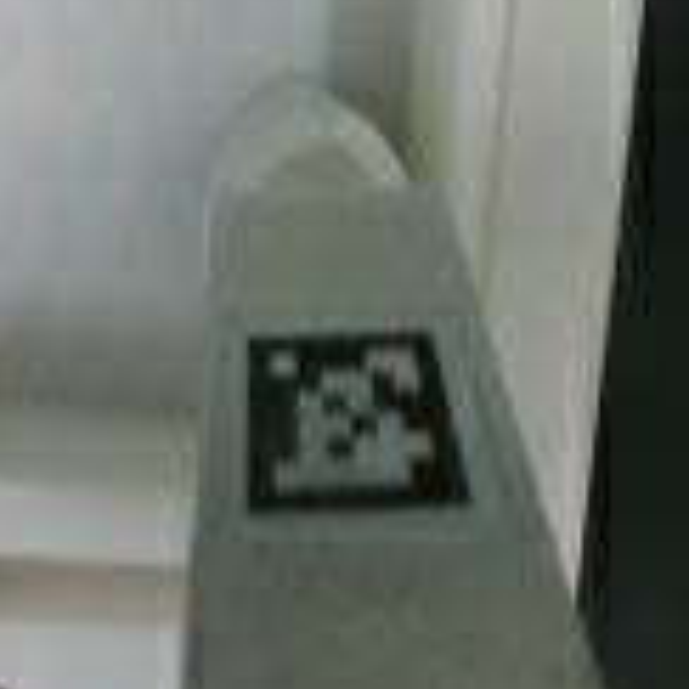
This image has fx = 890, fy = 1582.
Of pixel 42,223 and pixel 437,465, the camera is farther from pixel 42,223.
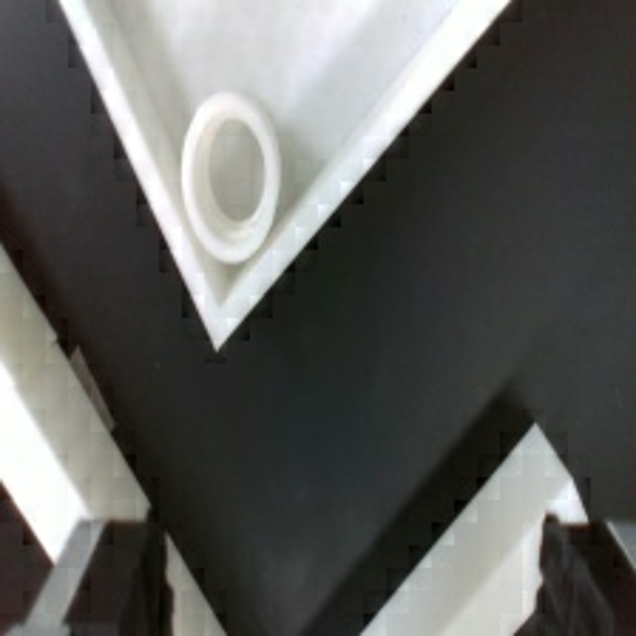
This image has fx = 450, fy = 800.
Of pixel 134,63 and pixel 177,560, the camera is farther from pixel 177,560.
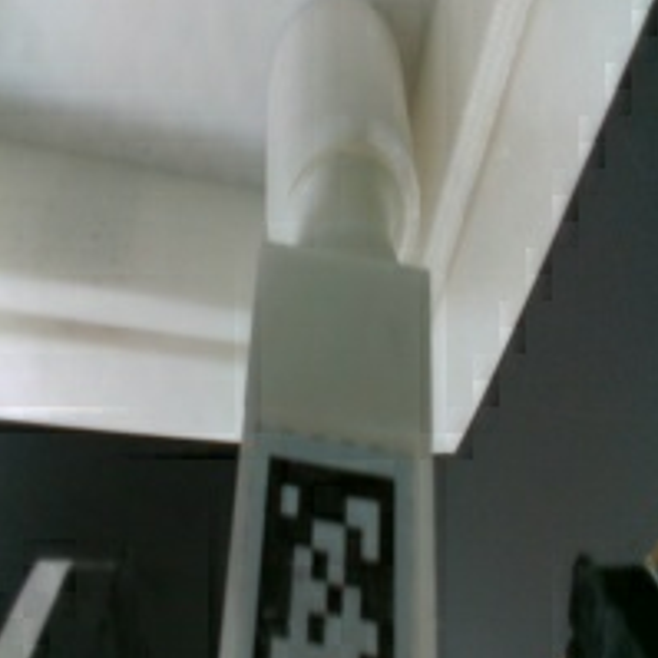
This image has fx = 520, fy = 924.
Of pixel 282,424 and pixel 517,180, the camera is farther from pixel 517,180.
